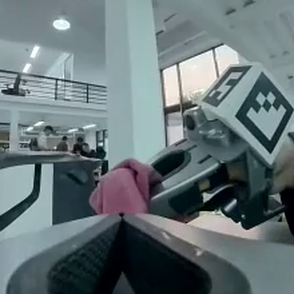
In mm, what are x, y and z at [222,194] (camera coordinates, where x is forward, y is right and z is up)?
(219, 82, -52)

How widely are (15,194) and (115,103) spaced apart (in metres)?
0.811

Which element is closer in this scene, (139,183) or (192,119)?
(139,183)

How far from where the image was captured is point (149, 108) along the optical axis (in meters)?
1.077

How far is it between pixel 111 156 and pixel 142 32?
2.500 ft

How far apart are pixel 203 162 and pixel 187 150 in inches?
1.33

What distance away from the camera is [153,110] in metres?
1.099

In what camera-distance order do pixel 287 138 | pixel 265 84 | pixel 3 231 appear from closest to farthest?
pixel 265 84 → pixel 287 138 → pixel 3 231

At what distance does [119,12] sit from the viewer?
1.064 m

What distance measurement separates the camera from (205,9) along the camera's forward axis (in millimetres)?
1779

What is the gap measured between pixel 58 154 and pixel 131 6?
1042 mm

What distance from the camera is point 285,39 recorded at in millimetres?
2766

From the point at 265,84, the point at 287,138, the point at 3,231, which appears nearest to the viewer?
the point at 265,84

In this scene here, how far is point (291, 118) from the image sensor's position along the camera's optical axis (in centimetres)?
17.9

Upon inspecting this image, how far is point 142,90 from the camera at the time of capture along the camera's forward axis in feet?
3.443

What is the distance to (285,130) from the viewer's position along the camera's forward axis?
179 mm

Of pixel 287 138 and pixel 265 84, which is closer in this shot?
pixel 265 84

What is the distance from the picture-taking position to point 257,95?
0.170 metres

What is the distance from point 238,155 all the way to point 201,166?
0.121 feet

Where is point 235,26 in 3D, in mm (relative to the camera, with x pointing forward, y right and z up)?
(2241, 1186, 1501)

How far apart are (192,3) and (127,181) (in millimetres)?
2071

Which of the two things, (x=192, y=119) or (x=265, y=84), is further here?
(x=192, y=119)

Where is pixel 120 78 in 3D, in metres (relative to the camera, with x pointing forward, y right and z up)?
(1.074, -0.141, 0.384)
